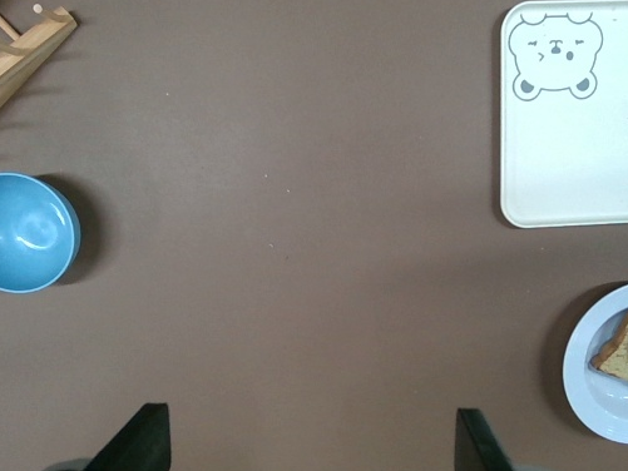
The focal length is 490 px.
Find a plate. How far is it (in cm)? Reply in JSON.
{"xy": [621, 411], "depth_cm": 63.2}
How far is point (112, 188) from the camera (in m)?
0.583
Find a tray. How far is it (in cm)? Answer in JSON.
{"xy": [623, 88], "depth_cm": 58.9}
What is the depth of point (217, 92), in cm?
57.2
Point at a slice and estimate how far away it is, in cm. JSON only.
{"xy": [614, 358], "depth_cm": 59.9}
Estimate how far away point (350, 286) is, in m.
0.614
